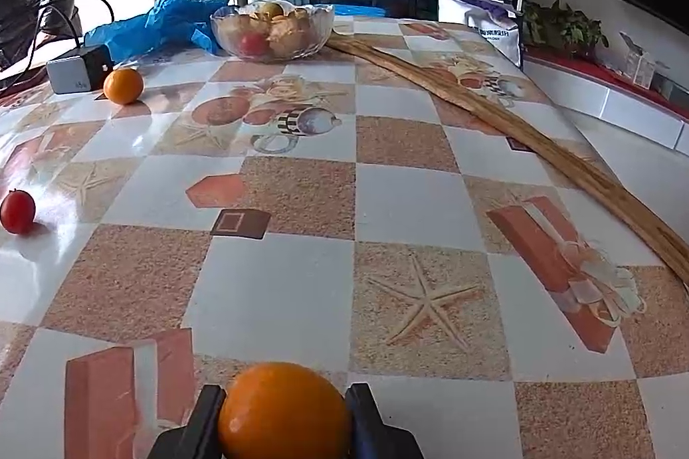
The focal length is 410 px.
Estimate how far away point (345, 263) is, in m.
0.168
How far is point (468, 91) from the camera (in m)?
0.272
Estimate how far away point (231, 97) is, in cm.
28.9
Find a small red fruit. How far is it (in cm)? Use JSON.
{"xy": [17, 206], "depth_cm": 18.3}
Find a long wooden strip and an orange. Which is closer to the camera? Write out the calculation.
Long wooden strip: pixel (571, 165), depth ≈ 20.2 cm
Orange: pixel (283, 419), depth ≈ 9.3 cm
Compare the depths: 9.3 < 20.2
Closer to the camera: orange
